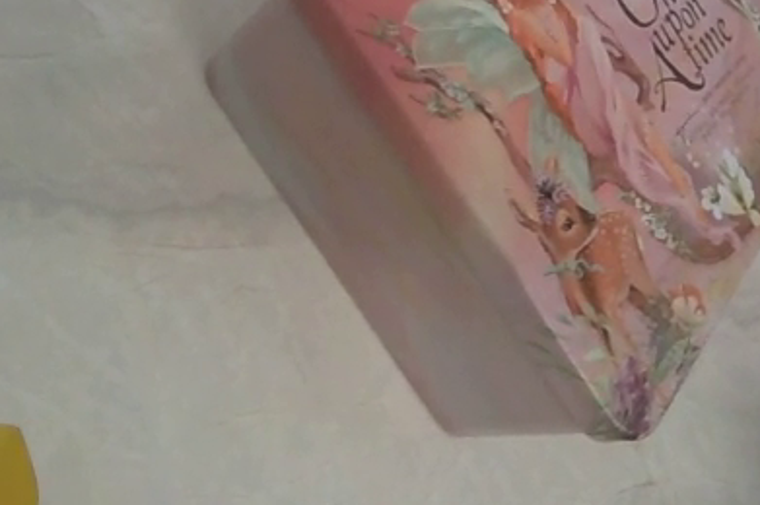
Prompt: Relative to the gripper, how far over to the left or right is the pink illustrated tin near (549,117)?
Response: Maybe 4.4 centimetres to the right.

